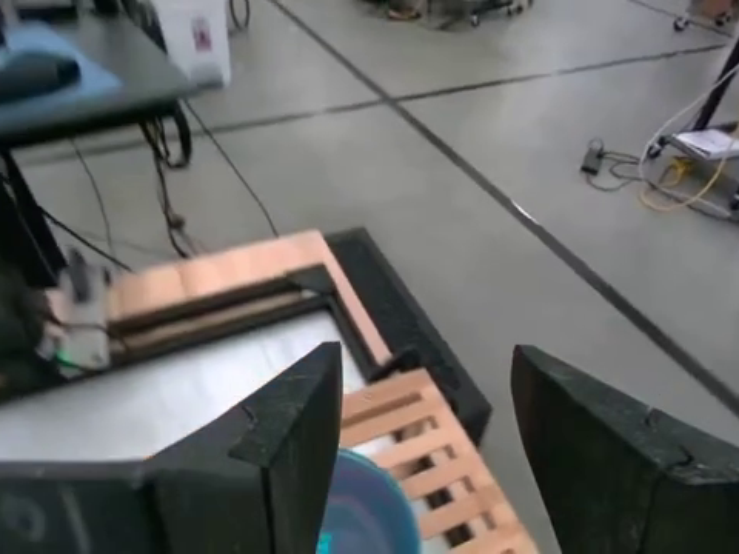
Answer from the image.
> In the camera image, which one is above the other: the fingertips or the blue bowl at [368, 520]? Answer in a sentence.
In the camera image, the fingertips are above the blue bowl at [368, 520].
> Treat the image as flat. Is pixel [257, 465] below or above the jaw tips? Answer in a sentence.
In the image, pixel [257, 465] is below the jaw tips.
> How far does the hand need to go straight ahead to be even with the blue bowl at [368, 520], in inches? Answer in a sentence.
It's 5.6 inches.
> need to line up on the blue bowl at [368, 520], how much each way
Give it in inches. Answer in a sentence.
It needs 0.8 inches left and 7.8 inches down.
